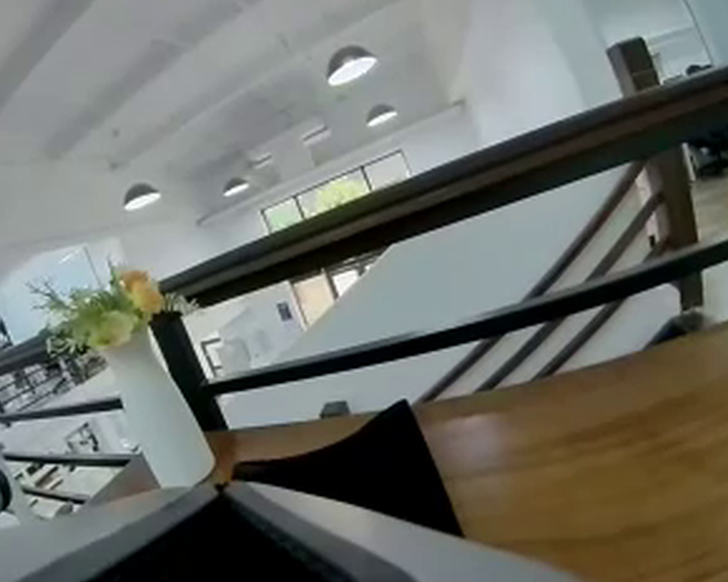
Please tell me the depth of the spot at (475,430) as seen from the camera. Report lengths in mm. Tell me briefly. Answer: The spot at (475,430) has a depth from the camera of 456 mm.
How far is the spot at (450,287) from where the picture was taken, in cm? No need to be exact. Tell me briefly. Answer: The spot at (450,287) sits 203 cm from the camera.
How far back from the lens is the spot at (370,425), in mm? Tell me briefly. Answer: The camera sees the spot at (370,425) at a depth of 473 mm.
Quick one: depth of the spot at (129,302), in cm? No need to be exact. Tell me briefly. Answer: The camera is separated from the spot at (129,302) by 41 cm.
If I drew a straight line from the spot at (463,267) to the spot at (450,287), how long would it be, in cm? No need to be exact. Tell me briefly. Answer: Going straight from the spot at (463,267) to the spot at (450,287) covers 12 cm.
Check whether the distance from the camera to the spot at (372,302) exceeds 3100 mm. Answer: no
